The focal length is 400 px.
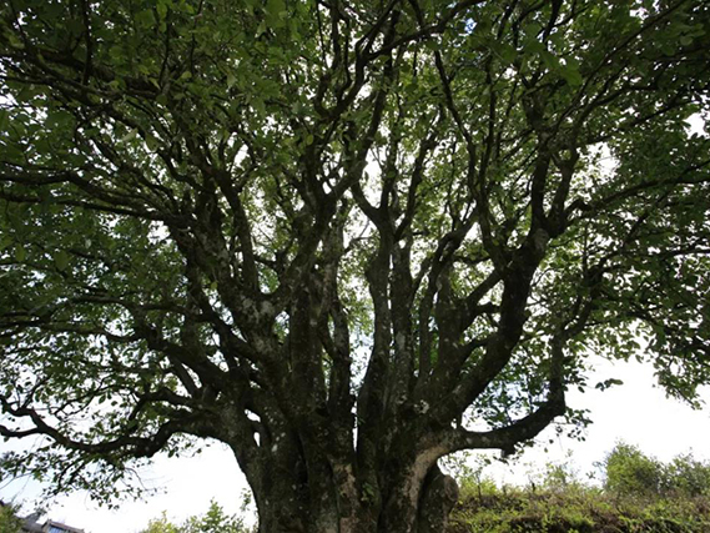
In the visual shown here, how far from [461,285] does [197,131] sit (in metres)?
9.27

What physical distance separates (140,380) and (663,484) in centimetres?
1935

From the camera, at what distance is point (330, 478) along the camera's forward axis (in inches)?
243

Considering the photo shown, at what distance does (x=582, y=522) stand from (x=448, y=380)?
7.02 m

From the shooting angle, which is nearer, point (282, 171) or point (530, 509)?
point (282, 171)

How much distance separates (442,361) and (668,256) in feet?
13.4

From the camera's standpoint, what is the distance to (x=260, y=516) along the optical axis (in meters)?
6.44

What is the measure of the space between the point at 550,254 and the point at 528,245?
5.67 m

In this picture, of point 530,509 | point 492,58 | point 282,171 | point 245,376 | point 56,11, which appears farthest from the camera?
point 530,509

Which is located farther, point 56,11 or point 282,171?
point 282,171

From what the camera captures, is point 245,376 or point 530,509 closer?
point 245,376

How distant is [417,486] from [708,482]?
593 inches

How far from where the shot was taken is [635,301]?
23.8ft

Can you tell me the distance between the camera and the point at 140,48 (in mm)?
4599

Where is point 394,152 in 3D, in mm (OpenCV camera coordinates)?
(905, -2570, 9091)

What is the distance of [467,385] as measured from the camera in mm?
6374

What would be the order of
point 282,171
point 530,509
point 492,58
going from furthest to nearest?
point 530,509, point 282,171, point 492,58

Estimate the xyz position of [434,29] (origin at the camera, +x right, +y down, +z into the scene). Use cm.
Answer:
(75, -224, 379)

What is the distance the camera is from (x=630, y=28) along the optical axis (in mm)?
4673

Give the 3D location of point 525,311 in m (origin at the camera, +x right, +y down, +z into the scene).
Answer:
(2.69, 0.71, 6.31)

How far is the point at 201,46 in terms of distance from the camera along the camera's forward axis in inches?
172

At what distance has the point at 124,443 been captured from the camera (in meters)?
8.10

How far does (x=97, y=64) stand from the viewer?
454cm
